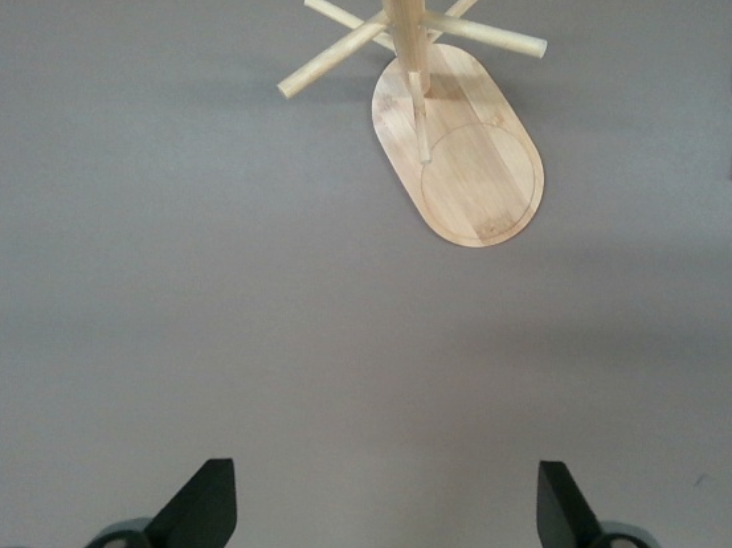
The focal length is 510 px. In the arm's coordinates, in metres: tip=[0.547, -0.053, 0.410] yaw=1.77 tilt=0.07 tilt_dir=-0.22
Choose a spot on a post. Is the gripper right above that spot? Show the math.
Post: pixel (407, 29)
Where the gripper would land: (420, 294)
Error right in the picture ≈ 0.002 m
Error up in the picture ≈ 0.200 m
Picture right, in the arm's axes = (cos(yaw), sin(yaw)) = (cos(1.77), sin(1.77)) = (-0.198, 0.980)
Picture up, in the arm's axes = (-sin(yaw), cos(yaw)) = (-0.980, -0.198)
Move = error right × picture right + error up × picture up = 0.002 × (-0.198, 0.980) + 0.200 × (-0.980, -0.198) = (-0.196, -0.038) m
Target = tip + move = (0.547, -0.053) + (-0.196, -0.038) = (0.351, -0.091) m
Distance to move = √((-0.196)² + (-0.038)²) = 0.200 m
Lined up (within 0.02 m)? 0.200 ≥ 0.02, so no
